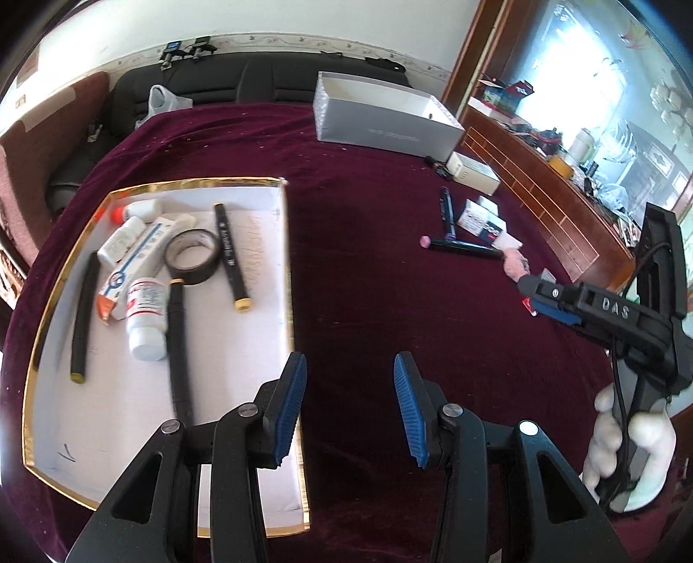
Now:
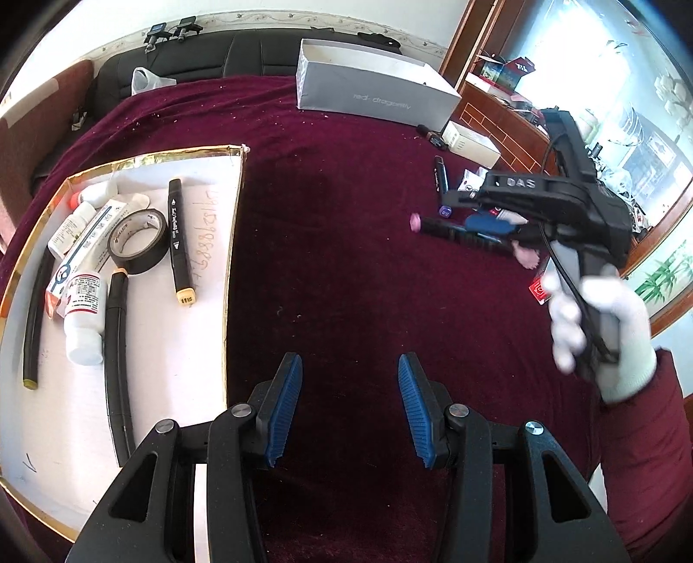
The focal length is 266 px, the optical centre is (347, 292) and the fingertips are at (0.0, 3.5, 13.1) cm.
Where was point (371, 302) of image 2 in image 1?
[391, 309]
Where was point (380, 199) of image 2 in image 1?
[395, 223]
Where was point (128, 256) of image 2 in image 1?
[186, 269]
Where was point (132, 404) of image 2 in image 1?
[193, 397]
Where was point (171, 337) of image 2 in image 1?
[231, 340]
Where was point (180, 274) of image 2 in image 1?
[238, 287]
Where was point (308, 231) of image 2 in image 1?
[336, 252]
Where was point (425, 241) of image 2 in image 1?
[433, 259]
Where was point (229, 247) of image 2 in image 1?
[286, 267]
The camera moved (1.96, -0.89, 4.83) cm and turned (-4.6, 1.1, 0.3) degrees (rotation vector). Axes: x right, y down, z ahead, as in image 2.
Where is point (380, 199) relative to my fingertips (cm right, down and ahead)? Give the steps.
In image 1: (395, 223)
Lens distortion: too large to triangulate
Depth by eye ≈ 27.3 cm
Right of the camera ≈ 3.5 cm
Down from the camera ≈ -10.0 cm
From the fingertips = (right, down, depth) − fingertips = (3.5, -10.0, 27.3) − (0.0, 3.5, 13.1) = (3.5, -13.5, 14.2) cm
Would the fingertips close on that exact spot? no
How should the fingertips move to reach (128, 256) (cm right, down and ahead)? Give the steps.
In image 1: (186, 269)
Lens distortion: too large to triangulate
Depth by eye ≈ 14.7 cm
Right of the camera ≈ -16.3 cm
Down from the camera ≈ -2.7 cm
From the fingertips = (right, down, depth) − fingertips = (-16.3, -2.7, 14.7) − (0.0, 3.5, 13.1) = (-16.3, -6.2, 1.6) cm
Would the fingertips close on that exact spot? no
